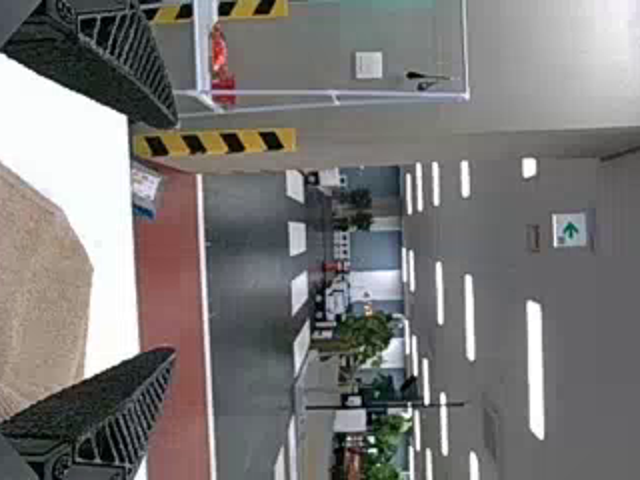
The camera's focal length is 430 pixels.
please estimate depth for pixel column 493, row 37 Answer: Approximately 6.4 ft
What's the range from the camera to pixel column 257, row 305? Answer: Approximately 15.1 ft
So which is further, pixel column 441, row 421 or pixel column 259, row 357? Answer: Pixel column 441, row 421
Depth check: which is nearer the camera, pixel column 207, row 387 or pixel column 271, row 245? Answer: Pixel column 207, row 387
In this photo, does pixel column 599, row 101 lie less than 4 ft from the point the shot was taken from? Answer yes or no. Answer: No
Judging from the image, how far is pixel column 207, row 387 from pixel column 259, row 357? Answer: Approximately 4.9 ft
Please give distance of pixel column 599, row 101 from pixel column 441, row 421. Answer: Approximately 26.1 ft
